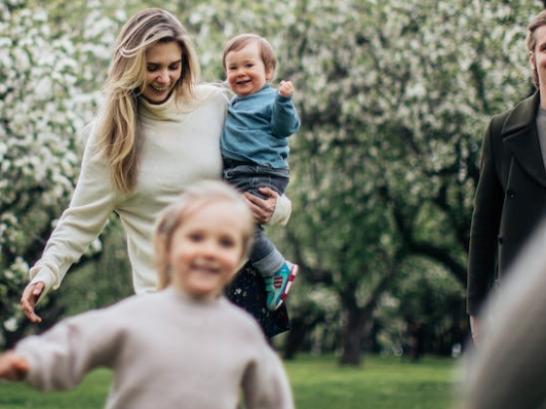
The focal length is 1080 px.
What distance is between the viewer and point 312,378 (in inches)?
1085

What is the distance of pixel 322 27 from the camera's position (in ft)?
60.5

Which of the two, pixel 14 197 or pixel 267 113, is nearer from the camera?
pixel 267 113

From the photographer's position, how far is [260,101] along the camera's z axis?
4836 mm

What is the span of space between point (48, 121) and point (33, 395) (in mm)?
8329

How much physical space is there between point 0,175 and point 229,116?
11352mm

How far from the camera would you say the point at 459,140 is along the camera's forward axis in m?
18.1

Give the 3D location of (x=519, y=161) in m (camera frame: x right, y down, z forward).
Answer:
(1.08, -0.19, 4.72)

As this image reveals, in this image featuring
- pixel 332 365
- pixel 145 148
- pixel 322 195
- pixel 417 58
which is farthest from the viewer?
pixel 332 365

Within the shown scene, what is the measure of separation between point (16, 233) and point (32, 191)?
2297mm

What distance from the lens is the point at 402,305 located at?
44.9 meters

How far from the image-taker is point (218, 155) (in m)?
4.68

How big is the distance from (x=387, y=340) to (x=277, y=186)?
49.0 metres

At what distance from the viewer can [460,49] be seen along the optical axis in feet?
55.0

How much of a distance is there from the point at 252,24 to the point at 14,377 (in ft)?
53.2

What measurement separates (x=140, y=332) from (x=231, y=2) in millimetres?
16418

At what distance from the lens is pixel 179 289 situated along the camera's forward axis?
2.88 meters

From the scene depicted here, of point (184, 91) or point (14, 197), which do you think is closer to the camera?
point (184, 91)

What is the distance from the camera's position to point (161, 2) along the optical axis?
20.1 metres

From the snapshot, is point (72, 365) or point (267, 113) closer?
point (72, 365)

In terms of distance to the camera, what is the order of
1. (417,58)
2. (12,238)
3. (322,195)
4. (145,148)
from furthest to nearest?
(322,195), (417,58), (12,238), (145,148)

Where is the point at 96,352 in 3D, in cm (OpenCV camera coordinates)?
(-45, 38, 279)

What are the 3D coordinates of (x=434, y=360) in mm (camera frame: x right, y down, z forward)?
(7408, 7149, 49486)
